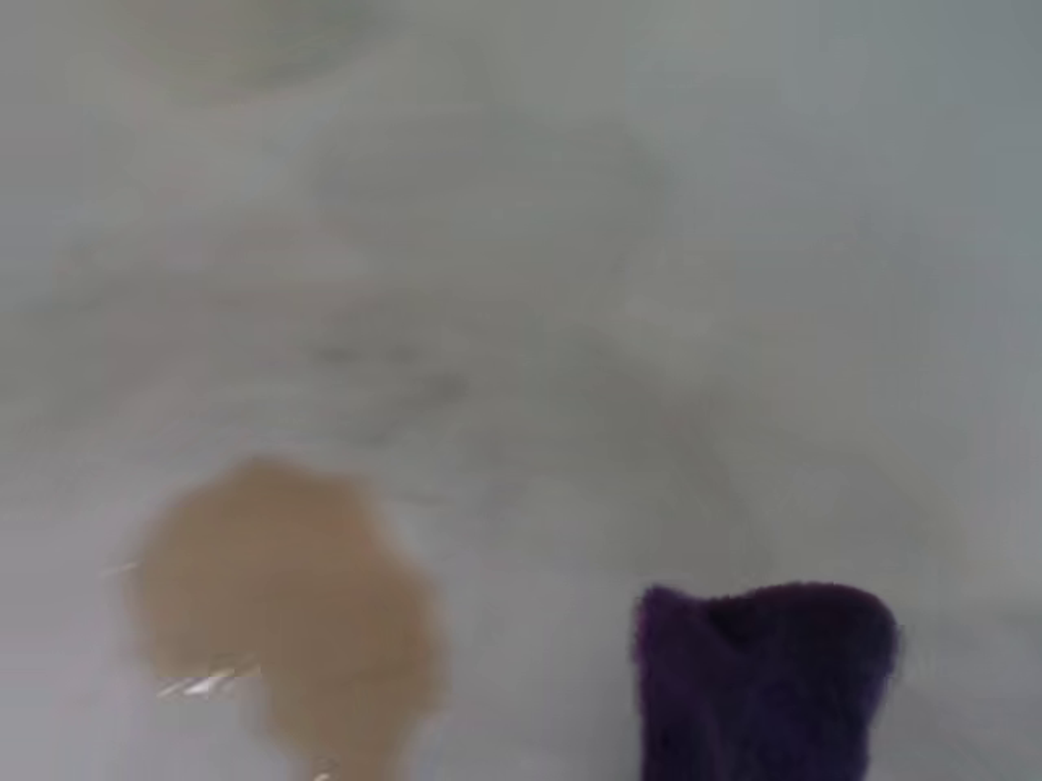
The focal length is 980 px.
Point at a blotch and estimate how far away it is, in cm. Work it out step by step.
Position in the image: (287, 627)
Edge pixels: (160, 516), (437, 700)
Apparent size = √((437 - 160)² + (700 - 516)²) = 333 px
True size ≈ 8.5 cm
Distance from the camera = focal length · true size / apparent size = 980 · 8.5 / 333 = 25.0 cm
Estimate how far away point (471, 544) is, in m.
0.252
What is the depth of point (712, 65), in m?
0.322
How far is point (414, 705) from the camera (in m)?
0.236
